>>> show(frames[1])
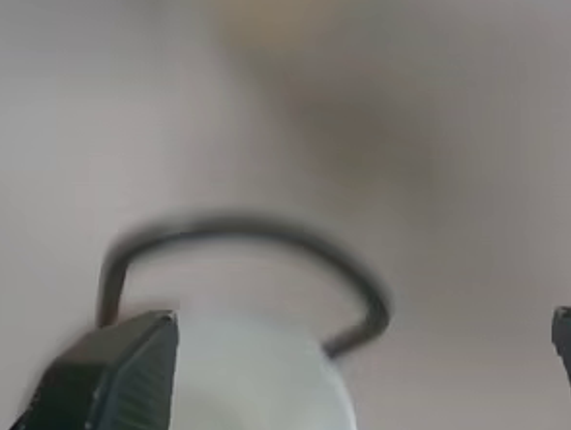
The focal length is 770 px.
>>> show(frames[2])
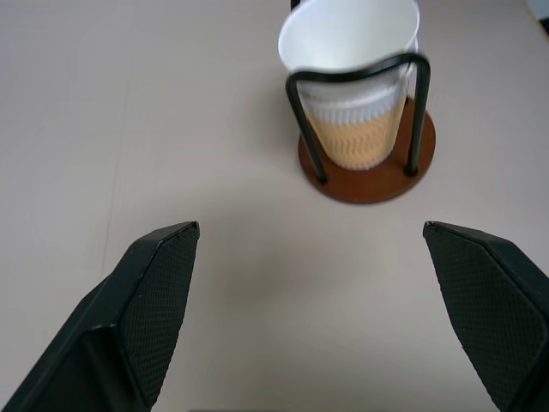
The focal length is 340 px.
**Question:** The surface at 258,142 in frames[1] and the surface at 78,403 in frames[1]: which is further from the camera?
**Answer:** the surface at 258,142 in frames[1]

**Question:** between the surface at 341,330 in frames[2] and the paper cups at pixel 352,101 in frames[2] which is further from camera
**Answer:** the surface at 341,330 in frames[2]

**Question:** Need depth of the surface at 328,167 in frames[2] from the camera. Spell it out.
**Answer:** twenty-six centimetres

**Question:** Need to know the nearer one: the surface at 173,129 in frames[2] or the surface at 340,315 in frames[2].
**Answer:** the surface at 340,315 in frames[2]

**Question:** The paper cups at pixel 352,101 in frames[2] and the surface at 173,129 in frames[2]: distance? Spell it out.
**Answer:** twenty centimetres

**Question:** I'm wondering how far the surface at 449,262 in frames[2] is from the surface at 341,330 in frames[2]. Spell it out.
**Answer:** fourteen centimetres

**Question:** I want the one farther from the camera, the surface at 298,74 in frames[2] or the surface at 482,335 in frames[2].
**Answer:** the surface at 298,74 in frames[2]

